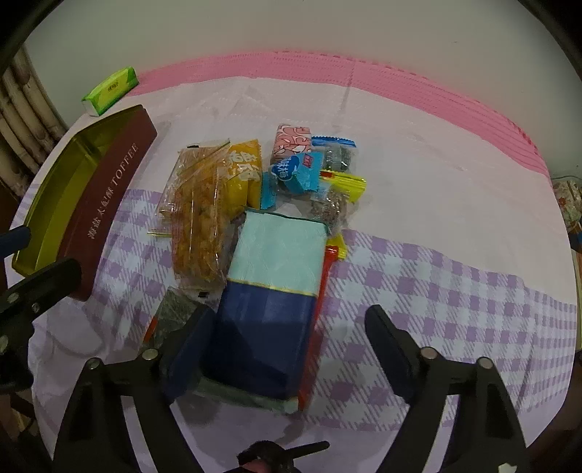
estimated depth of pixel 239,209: 0.155 m
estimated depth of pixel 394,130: 0.211 m
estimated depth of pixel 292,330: 0.111 m
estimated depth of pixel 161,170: 0.198 m
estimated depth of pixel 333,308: 0.139 m
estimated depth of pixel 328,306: 0.139 m
